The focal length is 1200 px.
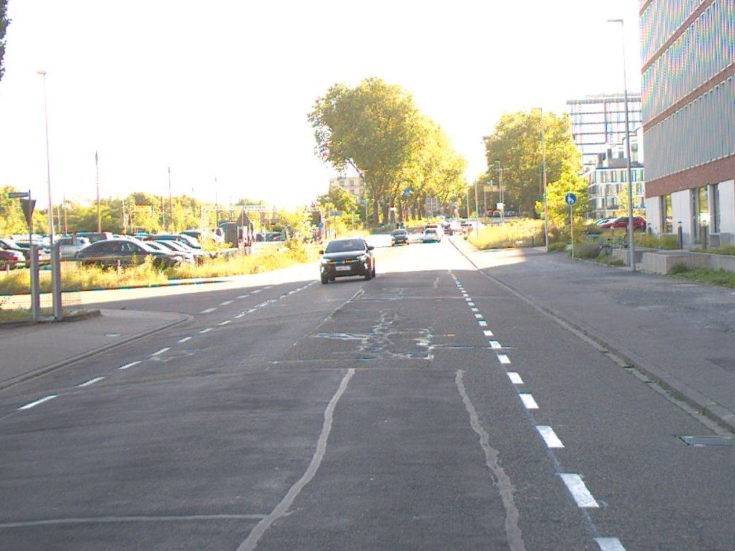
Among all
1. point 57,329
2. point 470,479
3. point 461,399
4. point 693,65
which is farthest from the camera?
point 693,65

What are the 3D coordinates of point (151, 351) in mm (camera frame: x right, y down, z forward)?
(-3371, 1129, 19308)

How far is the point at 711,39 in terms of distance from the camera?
5065cm

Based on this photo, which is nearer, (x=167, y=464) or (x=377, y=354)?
(x=167, y=464)

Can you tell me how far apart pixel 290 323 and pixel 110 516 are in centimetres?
1537

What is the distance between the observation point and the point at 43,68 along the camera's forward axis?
169ft

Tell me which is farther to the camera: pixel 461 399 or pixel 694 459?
pixel 461 399

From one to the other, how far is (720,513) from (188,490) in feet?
10.1

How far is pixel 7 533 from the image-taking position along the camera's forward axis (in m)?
6.56

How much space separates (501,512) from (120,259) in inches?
1913

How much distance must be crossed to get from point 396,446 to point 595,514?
2.18m

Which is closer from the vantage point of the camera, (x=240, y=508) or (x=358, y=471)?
(x=240, y=508)

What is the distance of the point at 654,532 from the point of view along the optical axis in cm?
620

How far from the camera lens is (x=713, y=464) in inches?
314

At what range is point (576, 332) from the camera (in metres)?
18.2

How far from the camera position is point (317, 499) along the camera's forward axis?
6.95 m

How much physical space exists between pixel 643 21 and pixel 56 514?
69.2m

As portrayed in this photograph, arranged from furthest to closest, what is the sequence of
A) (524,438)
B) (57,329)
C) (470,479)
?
(57,329)
(524,438)
(470,479)

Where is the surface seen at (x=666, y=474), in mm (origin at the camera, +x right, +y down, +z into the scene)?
(1915, 1219, 7630)

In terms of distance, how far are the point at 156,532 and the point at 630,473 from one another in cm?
305

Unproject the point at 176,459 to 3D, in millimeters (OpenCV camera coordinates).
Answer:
(-1259, 1168, 8183)

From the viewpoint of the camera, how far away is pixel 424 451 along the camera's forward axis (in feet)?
27.4

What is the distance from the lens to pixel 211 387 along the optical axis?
1236cm
